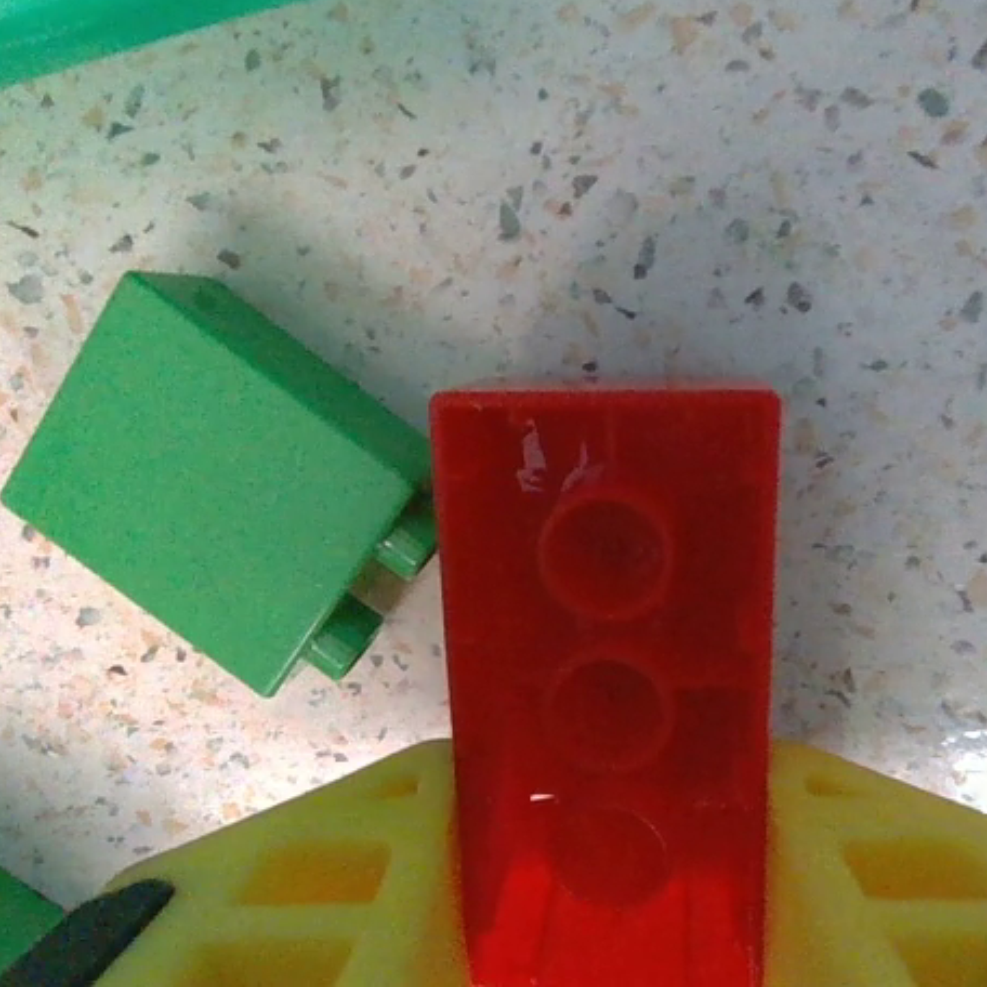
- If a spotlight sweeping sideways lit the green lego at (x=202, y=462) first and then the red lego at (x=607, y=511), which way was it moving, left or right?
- Right
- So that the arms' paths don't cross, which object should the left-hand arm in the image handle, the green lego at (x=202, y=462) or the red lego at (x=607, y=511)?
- The green lego
